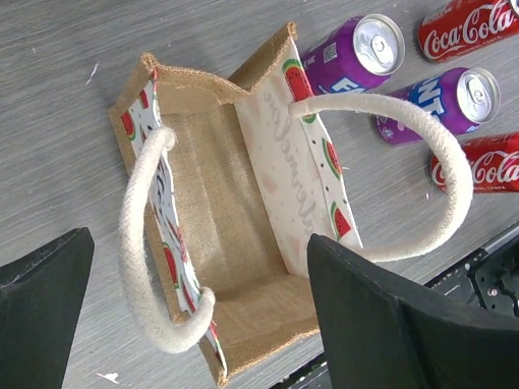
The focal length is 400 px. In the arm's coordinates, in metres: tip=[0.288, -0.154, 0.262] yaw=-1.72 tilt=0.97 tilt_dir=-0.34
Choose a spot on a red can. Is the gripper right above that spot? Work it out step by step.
Red can: at (487, 14)
Where the gripper would land: (131, 223)
Offset right in the picture: about 0.348 m
Offset up in the picture: about 0.220 m
Picture right, in the arm's axes = (cos(yaw), sin(yaw)) = (cos(-1.72), sin(-1.72)) = (-0.149, -0.989)
Picture up, in the arm's axes = (-sin(yaw), cos(yaw)) = (0.989, -0.149)
Move = offset right * picture right + offset up * picture up = 0.348 * (-0.149, -0.989) + 0.220 * (0.989, -0.149) = (0.166, -0.377) m
New position = tip + move = (0.288, -0.154) + (0.166, -0.377) = (0.454, -0.531) m
Distance to move = sqrt(0.166^2 + (-0.377)^2) = 0.412 m
Lined up (within 0.02 m)? 0.412 >= 0.02, so no
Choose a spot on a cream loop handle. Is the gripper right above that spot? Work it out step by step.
Cream loop handle: at (402, 111)
Where the gripper would land: (131, 223)
Offset right in the picture: about 0.104 m
Offset up in the picture: about 0.060 m
Picture right, in the arm's axes = (cos(yaw), sin(yaw)) = (cos(-1.72), sin(-1.72)) = (-0.149, -0.989)
Picture up, in the arm's axes = (-sin(yaw), cos(yaw)) = (0.989, -0.149)
Move = offset right * picture right + offset up * picture up = 0.104 * (-0.149, -0.989) + 0.060 * (0.989, -0.149) = (0.044, -0.112) m
New position = tip + move = (0.288, -0.154) + (0.044, -0.112) = (0.332, -0.266) m
Distance to move = sqrt(0.044^2 + (-0.112)^2) = 0.120 m
Lined up (within 0.02 m)? 0.120 >= 0.02, so no
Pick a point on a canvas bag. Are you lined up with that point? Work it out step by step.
Canvas bag: at (215, 240)
Where the gripper would land: (131, 223)
Offset right in the picture: about 0.085 m
Offset up in the picture: about -0.016 m
Picture right, in the arm's axes = (cos(yaw), sin(yaw)) = (cos(-1.72), sin(-1.72)) = (-0.149, -0.989)
Picture up, in the arm's axes = (-sin(yaw), cos(yaw)) = (0.989, -0.149)
Move = offset right * picture right + offset up * picture up = 0.085 * (-0.149, -0.989) + (-0.016) * (0.989, -0.149) = (-0.028, -0.082) m
New position = tip + move = (0.288, -0.154) + (-0.028, -0.082) = (0.260, -0.236) m
Distance to move = sqrt((-0.028)^2 + (-0.082)^2) = 0.087 m
Lined up (within 0.02 m)? 0.087 >= 0.02, so no
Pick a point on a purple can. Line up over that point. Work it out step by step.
Purple can: at (361, 53)
Where the gripper would land: (131, 223)
Offset right in the picture: about 0.179 m
Offset up in the picture: about 0.149 m
Picture right, in the arm's axes = (cos(yaw), sin(yaw)) = (cos(-1.72), sin(-1.72)) = (-0.149, -0.989)
Picture up, in the arm's axes = (-sin(yaw), cos(yaw)) = (0.989, -0.149)
Move = offset right * picture right + offset up * picture up = 0.179 * (-0.149, -0.989) + 0.149 * (0.989, -0.149) = (0.121, -0.199) m
New position = tip + move = (0.288, -0.154) + (0.121, -0.199) = (0.409, -0.353) m
Distance to move = sqrt(0.121^2 + (-0.199)^2) = 0.233 m
Lined up to begin with (within 0.02 m)? 0.233 >= 0.02, so no
